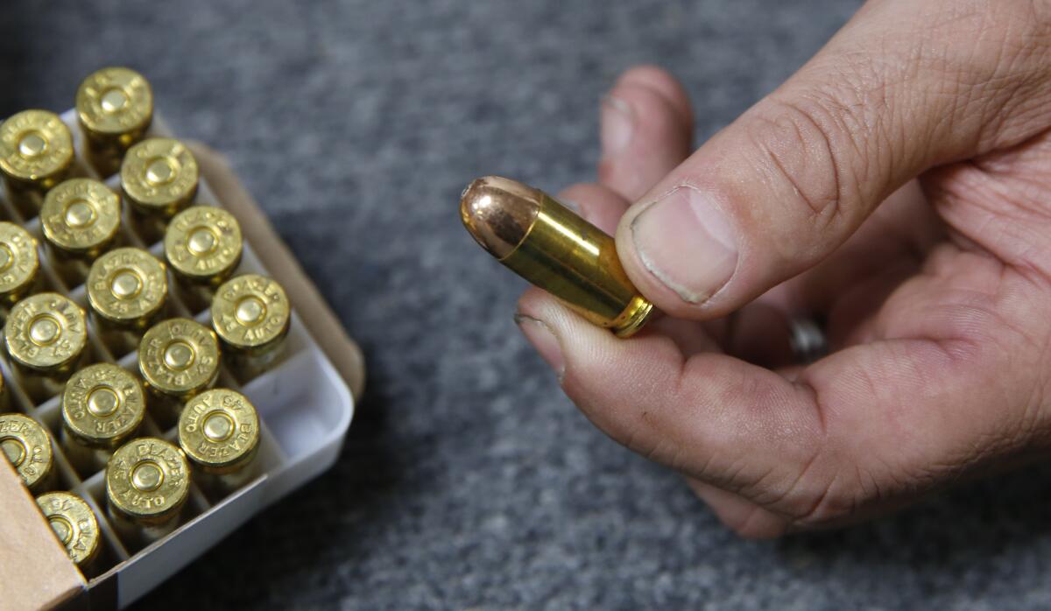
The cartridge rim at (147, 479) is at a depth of 8.5 inches.
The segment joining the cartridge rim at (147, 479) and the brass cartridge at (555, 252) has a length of 2.6 inches.
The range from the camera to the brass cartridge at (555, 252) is 8.2 inches.
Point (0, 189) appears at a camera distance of 9.4 inches.
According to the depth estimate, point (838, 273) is 10.5 inches from the camera.
